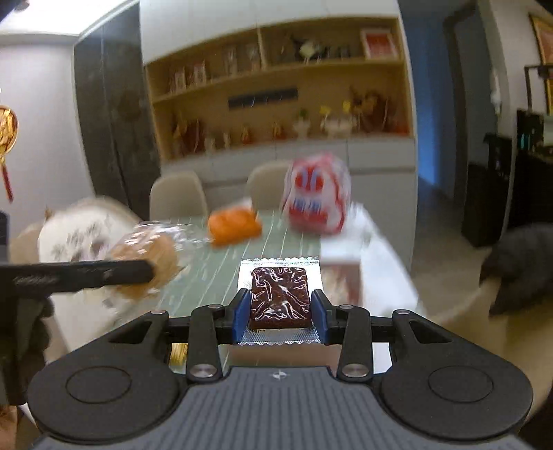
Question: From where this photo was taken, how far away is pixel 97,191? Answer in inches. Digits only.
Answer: 74.1

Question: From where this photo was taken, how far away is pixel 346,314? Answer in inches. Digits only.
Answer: 3.7

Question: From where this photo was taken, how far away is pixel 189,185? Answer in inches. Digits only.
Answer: 60.7

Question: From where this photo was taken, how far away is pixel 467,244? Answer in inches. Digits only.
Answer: 76.2

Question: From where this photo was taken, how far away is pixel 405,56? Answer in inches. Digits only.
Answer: 43.3

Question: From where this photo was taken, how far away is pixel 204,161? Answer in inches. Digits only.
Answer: 63.3

